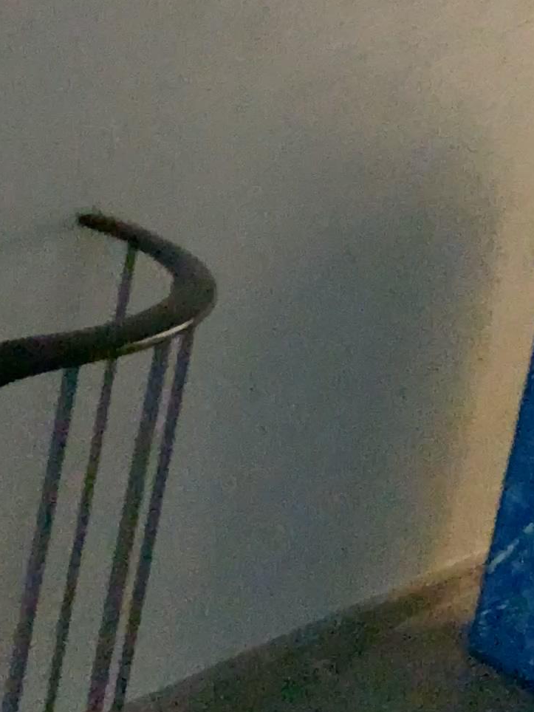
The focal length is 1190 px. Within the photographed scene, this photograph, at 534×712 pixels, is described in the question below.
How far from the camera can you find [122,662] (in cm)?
200

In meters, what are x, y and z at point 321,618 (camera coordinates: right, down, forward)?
(0.11, 0.53, 2.54)

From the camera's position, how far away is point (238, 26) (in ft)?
5.81

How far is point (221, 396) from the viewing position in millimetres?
2028

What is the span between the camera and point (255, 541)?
7.37ft

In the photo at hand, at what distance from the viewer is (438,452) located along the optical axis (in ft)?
9.05

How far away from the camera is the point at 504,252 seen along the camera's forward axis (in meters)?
2.69

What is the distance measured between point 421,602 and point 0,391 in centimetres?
148

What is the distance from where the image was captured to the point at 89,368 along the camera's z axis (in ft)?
5.30

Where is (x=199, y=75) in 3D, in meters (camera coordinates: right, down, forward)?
(-0.10, -0.42, 1.74)

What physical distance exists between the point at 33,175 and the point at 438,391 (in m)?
1.35

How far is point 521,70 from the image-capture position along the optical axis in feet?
8.24

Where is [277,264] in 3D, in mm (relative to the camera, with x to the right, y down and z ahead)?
(18, -158, 2039)

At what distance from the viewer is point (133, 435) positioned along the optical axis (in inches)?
66.4
